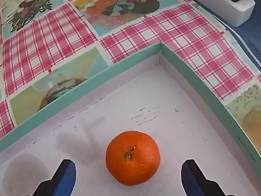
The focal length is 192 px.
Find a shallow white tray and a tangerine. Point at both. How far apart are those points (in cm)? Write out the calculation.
Shallow white tray: at (196, 89), depth ≈ 15.0 cm
Tangerine: at (132, 157), depth ≈ 12.1 cm
Gap across the image ≈ 7.2 cm
Depth gap = 15.0 − 12.1 = 2.9 cm
Distance = √(gap across the image² + depth gap²) = √(7.2² + 2.9²) = 7.8 cm
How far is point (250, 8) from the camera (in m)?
0.181
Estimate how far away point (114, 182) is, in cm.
14.7
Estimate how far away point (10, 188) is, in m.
0.153
